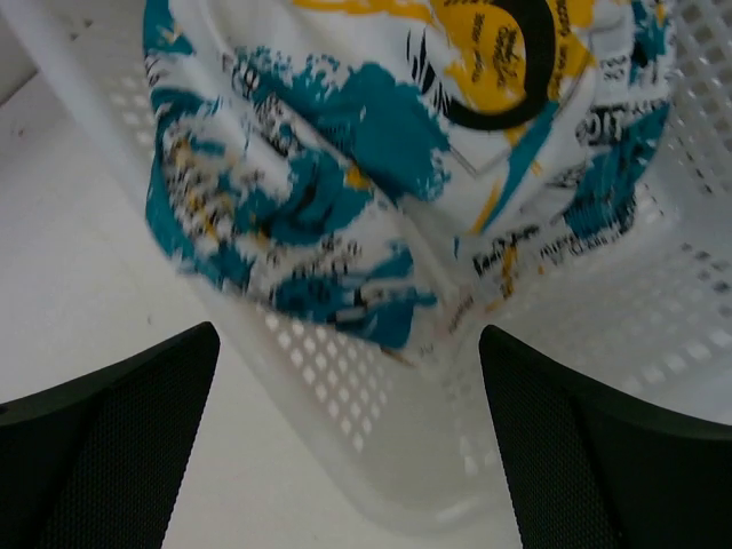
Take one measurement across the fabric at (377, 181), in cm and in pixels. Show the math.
Real size: about 20.9 cm
Edge pixels: (151, 181), (636, 181)
Size in pixels = 636 - 151 = 485 px
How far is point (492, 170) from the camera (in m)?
0.173
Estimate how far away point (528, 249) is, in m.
0.219
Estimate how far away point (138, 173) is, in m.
0.196
